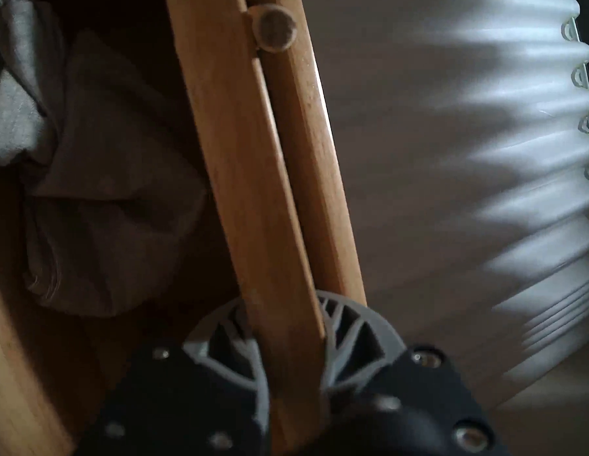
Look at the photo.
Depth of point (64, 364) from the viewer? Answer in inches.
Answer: About 7.9 in.
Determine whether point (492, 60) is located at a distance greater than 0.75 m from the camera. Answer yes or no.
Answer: Yes.
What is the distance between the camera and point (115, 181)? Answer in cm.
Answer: About 19.4 cm.
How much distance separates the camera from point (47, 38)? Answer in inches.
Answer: Estimated at 5.7 in.
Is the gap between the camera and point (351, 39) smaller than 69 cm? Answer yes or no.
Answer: No.
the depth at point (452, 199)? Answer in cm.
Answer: About 114.1 cm from the camera.
